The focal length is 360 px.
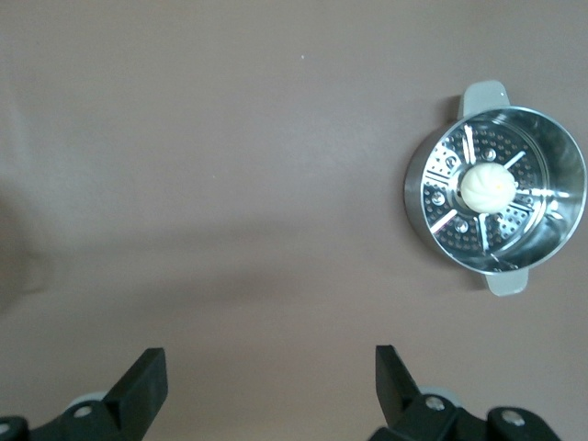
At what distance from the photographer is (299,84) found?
549mm

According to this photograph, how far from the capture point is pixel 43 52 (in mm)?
538

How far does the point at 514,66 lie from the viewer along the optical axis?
0.549 metres

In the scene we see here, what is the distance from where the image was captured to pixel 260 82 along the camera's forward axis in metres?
0.548

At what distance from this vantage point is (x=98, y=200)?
567 millimetres

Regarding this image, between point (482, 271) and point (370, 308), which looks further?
point (370, 308)

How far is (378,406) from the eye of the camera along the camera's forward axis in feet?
2.023

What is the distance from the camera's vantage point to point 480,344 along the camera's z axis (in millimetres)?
606

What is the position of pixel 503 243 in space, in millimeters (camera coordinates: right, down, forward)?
(338, 34, 577)

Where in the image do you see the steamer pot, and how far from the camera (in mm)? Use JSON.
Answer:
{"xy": [527, 236], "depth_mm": 568}

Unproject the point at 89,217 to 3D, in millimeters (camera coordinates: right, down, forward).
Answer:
(-334, -8, 571)

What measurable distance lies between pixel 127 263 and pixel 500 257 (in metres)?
0.605

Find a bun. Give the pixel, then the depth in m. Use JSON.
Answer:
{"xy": [487, 186], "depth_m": 0.528}

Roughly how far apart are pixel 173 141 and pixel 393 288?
1.405ft

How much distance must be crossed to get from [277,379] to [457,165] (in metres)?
0.465

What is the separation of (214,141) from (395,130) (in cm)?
28.5

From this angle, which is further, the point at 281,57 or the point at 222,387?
the point at 222,387

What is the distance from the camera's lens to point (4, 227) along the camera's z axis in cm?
57.1

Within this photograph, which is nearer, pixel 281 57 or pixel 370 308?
pixel 281 57
